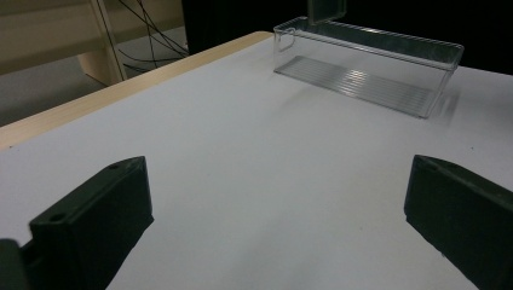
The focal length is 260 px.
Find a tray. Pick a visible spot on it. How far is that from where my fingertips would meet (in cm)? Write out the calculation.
Where the fingertips would meet: pixel (278, 162), depth ≈ 11.4 cm
Tray: pixel (369, 67), depth ≈ 37.8 cm
Forward = object depth - fingertip depth = 37.8 - 11.4 = 26.4 cm
Right of the fingertips ≈ 15.4 cm
Down from the fingertips ≈ -12.1 cm
Total distance = √(forward² + right² + down²) = √(26.4² + 15.4² + (-12.1)²) = 32.9 cm
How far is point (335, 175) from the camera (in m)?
0.274
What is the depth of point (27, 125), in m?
0.362
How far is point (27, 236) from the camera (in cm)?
21.4
